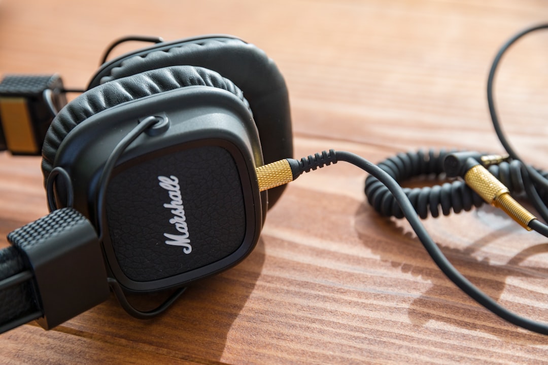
Q1. So which is further, the gold connector seen at (497, 194) or the black plastic housing seen at (146, 188)?
A1. The gold connector.

Q2. What distance is the marshall script logo seen at (176, 214) from the camera at?
A2. 26.9 centimetres.

Q3. Assess if the spot at pixel (357, 248) is at a larger distance from the camera than the spot at pixel (55, 308).
A3. Yes.

Q4. Which is more close to camera, the spot at pixel (427, 166) or the spot at pixel (261, 181)?
A4. The spot at pixel (261, 181).

Q5. Quick check: how far is the marshall script logo seen at (176, 214) from the spot at pixel (357, 248)?
A5. 8.5 centimetres.

Q6. How far do you reckon the gold connector seen at (497, 194) is from the black plastic housing seen at (146, 188)?
A6. 13.3 centimetres.

